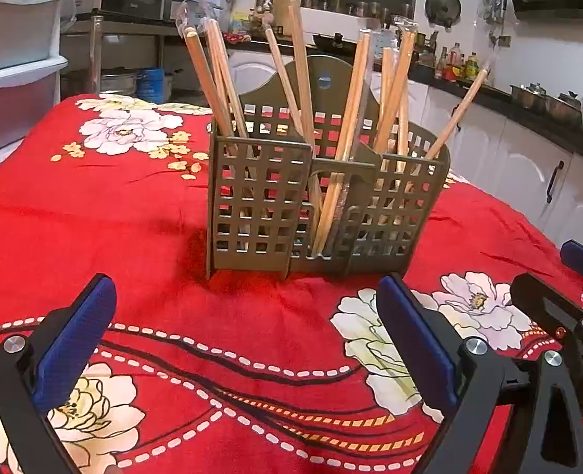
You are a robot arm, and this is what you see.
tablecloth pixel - x=89, y=223
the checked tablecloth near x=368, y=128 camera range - No checked tablecloth in this image.
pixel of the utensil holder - x=323, y=202
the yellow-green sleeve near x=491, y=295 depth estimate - Can't see any yellow-green sleeve.
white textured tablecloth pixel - Not in this picture.
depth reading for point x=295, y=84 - 9.3 inches.
